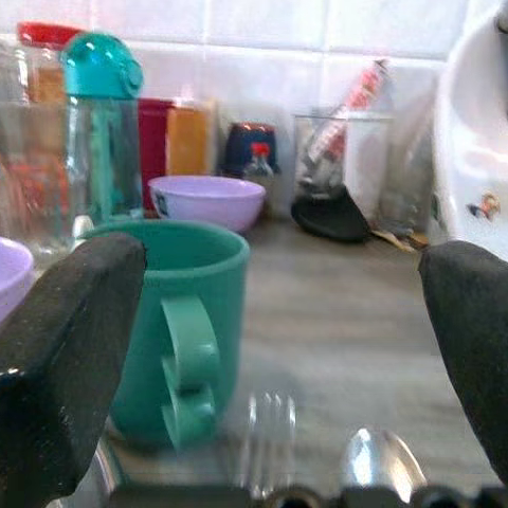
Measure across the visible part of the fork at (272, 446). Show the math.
Real size ≈ 2.4 cm
Edge pixels: (242, 442), (293, 449)
Apparent size = √((293 − 242)² + (449 − 442)²) = 51 px
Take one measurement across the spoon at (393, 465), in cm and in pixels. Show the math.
Real size ≈ 3.2 cm
Edge pixels: (344, 453), (421, 472)
Apparent size = √((421 − 344)² + (472 − 453)²) = 79 px
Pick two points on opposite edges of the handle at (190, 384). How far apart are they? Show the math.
Real size ≈ 5.6 cm
Edge pixels: (190, 295), (191, 440)
Apparent size = √((191 − 190)² + (440 − 295)²) = 145 px
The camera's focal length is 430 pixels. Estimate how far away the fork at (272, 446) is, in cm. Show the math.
Distance = focal length × real size ÷ apparent size = 430 × 2.4 ÷ 51 = 20.2 cm
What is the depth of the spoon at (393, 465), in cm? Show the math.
Distance = focal length × real size ÷ apparent size = 430 × 3.2 ÷ 79 = 17.4 cm
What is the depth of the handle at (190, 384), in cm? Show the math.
Distance = focal length × real size ÷ apparent size = 430 × 5.6 ÷ 145 = 16.6 cm
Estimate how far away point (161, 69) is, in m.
0.661
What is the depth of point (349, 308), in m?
0.357
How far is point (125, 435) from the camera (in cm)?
19.3
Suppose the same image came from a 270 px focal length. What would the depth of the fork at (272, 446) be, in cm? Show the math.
Distance = focal length × real size ÷ apparent size = 270 × 2.4 ÷ 51 = 12.7 cm
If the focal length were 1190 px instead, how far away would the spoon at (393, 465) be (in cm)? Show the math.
Distance = focal length × real size ÷ apparent size = 1190 × 3.2 ÷ 79 = 48.2 cm
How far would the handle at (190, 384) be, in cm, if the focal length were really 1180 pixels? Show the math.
Distance = focal length × real size ÷ apparent size = 1180 × 5.6 ÷ 145 = 45.6 cm
